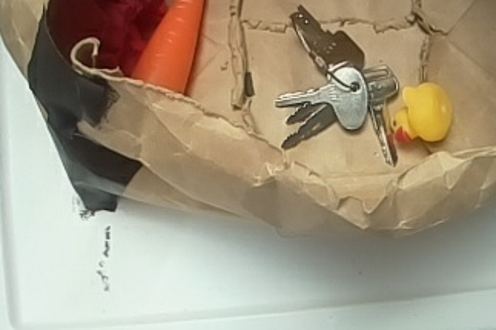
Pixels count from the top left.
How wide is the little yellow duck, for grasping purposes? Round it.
roughly 3 centimeters
